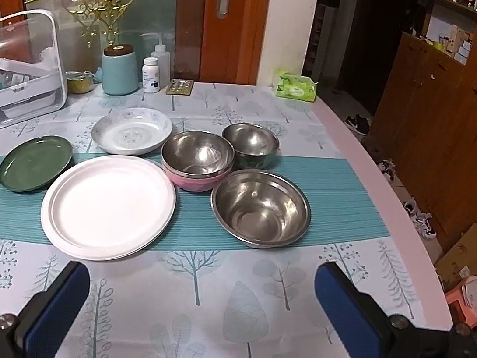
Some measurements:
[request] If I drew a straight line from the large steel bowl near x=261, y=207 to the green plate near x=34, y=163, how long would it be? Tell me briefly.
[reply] Looks like 45.8 cm.
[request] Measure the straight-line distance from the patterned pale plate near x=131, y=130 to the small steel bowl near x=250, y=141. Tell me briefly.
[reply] Best guess: 26.3 cm.
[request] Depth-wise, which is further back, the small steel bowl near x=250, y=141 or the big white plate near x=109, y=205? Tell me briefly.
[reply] Probably the small steel bowl.
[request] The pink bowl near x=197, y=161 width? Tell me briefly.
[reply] Around 11.7 cm across.
